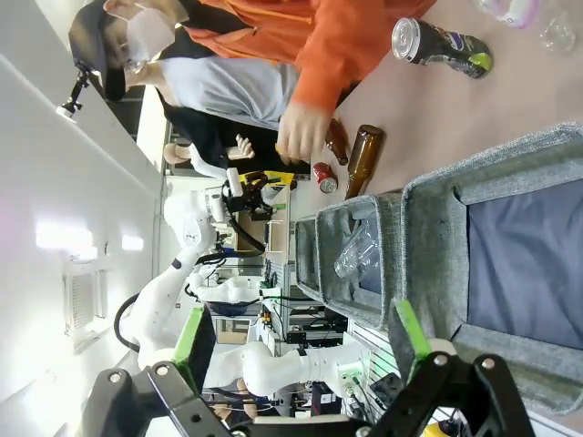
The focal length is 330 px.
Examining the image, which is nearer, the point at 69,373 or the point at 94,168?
the point at 69,373

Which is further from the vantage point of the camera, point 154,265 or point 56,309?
point 154,265

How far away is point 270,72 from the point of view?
108.1 cm

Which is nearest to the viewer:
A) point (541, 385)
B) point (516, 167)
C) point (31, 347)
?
point (541, 385)

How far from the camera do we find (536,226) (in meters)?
0.284

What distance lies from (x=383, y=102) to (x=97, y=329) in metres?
3.465

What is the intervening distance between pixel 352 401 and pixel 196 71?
1247mm

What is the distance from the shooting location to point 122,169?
375.4 cm

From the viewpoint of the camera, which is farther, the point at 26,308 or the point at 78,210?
the point at 78,210

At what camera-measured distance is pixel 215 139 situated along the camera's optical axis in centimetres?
123.4

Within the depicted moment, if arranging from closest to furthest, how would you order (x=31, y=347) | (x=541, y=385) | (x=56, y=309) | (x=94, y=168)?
(x=541, y=385)
(x=31, y=347)
(x=56, y=309)
(x=94, y=168)

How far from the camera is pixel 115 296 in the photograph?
3.512 m

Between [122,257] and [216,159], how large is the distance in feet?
10.572

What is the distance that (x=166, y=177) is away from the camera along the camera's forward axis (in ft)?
19.385

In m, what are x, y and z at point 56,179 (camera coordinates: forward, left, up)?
(2.202, 1.935, 0.366)

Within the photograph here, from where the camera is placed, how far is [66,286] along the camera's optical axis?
2372 mm

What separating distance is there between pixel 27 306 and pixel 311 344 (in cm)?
210.1

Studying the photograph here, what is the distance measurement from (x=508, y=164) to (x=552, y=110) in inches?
3.26

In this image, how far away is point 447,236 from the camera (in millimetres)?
429

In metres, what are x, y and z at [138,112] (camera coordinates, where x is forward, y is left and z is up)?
(5.166, 2.705, 1.976)

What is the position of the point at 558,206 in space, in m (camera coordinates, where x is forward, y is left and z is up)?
(0.252, -0.265, 0.018)

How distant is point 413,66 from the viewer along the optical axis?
1.760 ft

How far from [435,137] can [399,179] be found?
0.435 ft
